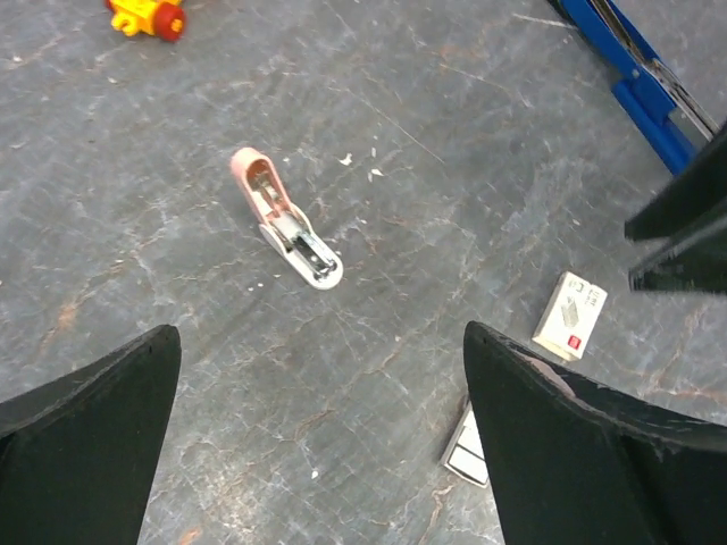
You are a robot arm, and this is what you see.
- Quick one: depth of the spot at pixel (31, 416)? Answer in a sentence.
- That's 77 millimetres.
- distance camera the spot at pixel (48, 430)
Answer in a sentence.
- The spot at pixel (48, 430) sits about 75 millimetres away.
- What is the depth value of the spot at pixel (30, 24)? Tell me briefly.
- Roughly 379 millimetres.
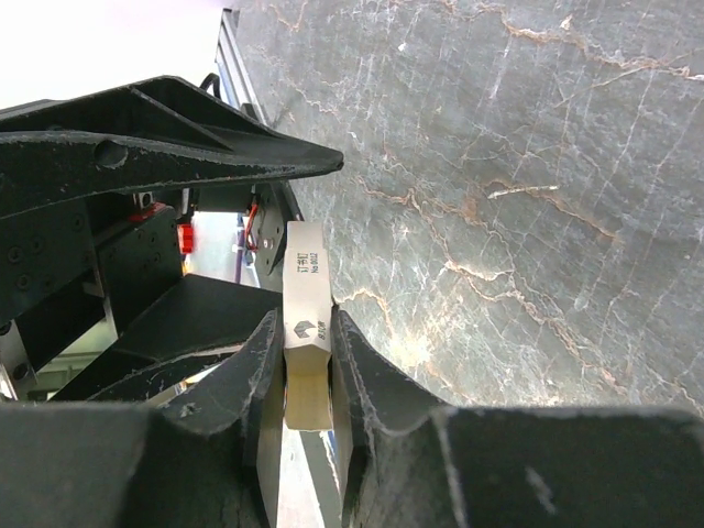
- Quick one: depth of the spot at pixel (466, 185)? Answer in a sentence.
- That's 214 millimetres.
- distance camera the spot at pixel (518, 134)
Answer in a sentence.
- The spot at pixel (518, 134) sits about 188 millimetres away.
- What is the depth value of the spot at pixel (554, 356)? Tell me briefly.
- Roughly 175 millimetres.
